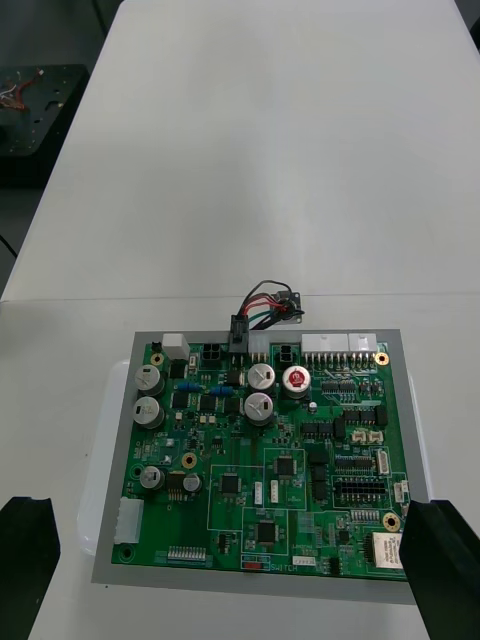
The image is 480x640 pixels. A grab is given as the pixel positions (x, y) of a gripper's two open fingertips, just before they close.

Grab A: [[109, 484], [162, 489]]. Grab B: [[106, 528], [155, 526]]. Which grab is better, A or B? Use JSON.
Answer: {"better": "B", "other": "slips"}

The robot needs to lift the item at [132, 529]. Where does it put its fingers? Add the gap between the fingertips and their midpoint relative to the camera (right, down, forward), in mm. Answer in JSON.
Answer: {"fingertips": [[104, 520], [159, 522]], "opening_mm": 35, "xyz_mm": [-63, 122, 238]}

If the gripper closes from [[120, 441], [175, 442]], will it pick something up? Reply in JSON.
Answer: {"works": false, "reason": "slips"}

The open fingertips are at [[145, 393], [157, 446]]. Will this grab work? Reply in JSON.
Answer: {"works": false, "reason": "blocked"}

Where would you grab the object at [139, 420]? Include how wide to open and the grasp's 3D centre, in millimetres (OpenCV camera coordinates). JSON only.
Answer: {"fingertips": [[107, 418], [198, 408]], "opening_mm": 63, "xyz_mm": [-55, 62, 265]}

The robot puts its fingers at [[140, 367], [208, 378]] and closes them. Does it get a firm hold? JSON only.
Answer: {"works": false, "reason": "slips"}

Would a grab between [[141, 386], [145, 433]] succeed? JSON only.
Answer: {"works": false, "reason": "misses"}

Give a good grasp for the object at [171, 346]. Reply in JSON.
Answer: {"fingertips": [[177, 372], [181, 331]]}

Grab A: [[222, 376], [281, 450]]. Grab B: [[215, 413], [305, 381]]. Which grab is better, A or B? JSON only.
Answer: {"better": "A", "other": "blocked"}

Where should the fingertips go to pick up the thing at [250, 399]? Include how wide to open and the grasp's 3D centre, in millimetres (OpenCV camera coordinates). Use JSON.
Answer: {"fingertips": [[256, 439], [266, 358]], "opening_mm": 55, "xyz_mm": [18, 51, 262]}

